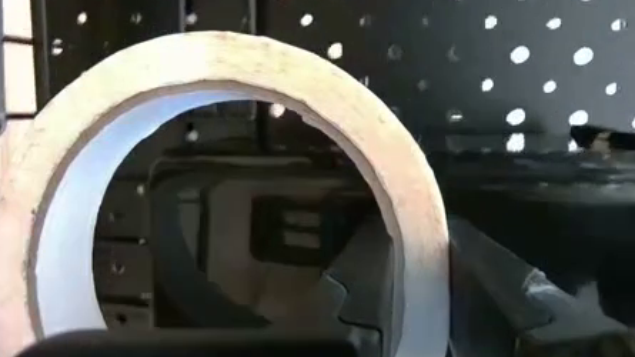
**Question:** Along the viewing direction, how far away is the spot at pixel (338, 7)? Use millimeters. Format: JSON
**Answer:** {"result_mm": 189}

**Question:** Along the viewing direction, how far away is the spot at pixel (191, 12)? Use millimeters. Format: JSON
**Answer:** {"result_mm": 202}

**Question:** Along the viewing direction, how far away is the spot at pixel (74, 49)? Use millimeters. Format: JSON
**Answer:** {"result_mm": 216}

**Question:** Along the viewing direction, how far away is the spot at pixel (276, 162)? Use millimeters. Format: JSON
**Answer:** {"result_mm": 121}

**Question:** Along the viewing direction, how far away is the spot at pixel (203, 190)? Use millimeters. Format: JSON
**Answer:** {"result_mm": 126}

**Question:** Along the viewing direction, how far away is the spot at pixel (370, 122)? Use millimeters. Format: JSON
**Answer:** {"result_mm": 91}

**Question:** What depth would a depth sensor at the camera report for the spot at pixel (483, 309)? Use millimeters. Format: JSON
**Answer:** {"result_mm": 70}

**Question:** Length of the straight line joining the spot at pixel (370, 122) and the spot at pixel (338, 7)? Use millimeters. Format: JSON
**Answer:** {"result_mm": 115}

